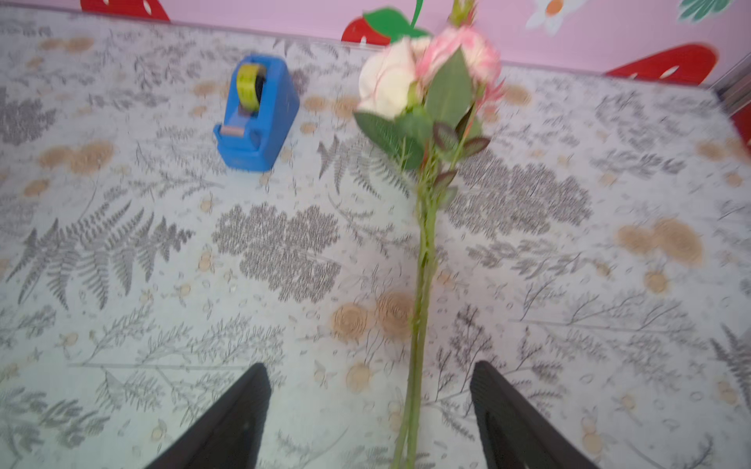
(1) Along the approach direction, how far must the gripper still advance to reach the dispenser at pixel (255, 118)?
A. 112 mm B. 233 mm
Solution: B
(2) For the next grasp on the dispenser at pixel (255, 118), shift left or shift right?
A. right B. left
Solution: B
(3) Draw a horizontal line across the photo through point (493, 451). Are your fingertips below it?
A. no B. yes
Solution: A
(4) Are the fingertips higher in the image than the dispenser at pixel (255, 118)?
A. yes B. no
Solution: B
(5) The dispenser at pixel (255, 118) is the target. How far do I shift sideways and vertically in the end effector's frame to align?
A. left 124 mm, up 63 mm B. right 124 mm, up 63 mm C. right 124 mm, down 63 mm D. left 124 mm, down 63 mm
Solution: A
